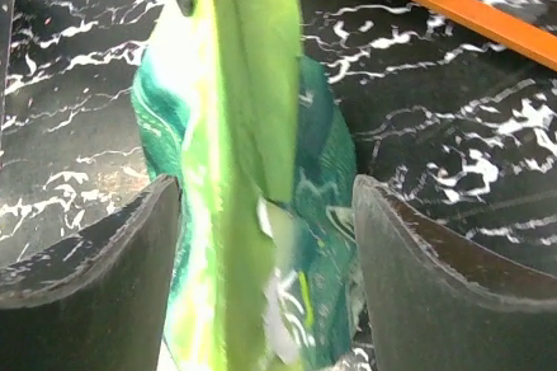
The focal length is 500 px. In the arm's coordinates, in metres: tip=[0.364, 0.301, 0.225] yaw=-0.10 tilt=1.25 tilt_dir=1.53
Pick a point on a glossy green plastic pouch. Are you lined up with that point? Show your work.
Glossy green plastic pouch: pixel (250, 297)
Going straight down, the gripper lands at: (296, 226)
Offset right in the image ≈ -0.012 m
Offset up in the image ≈ -0.029 m
Image right, in the arm's axes = (cos(yaw), sin(yaw)) = (cos(-0.10), sin(-0.10)) = (0.995, -0.100)
Image up, in the arm's axes = (-sin(yaw), cos(yaw)) = (0.100, 0.995)
Move = offset right * image right + offset up * image up = -0.012 * (0.995, -0.100) + (-0.029) * (0.100, 0.995) = (-0.015, -0.028) m
Goal = tip + move = (0.364, 0.301) + (-0.015, -0.028) = (0.349, 0.273) m
Length of the move = sqrt((-0.015)^2 + (-0.028)^2) = 0.032 m
Lined up (within 0.02 m)? 0.032 >= 0.02, so no
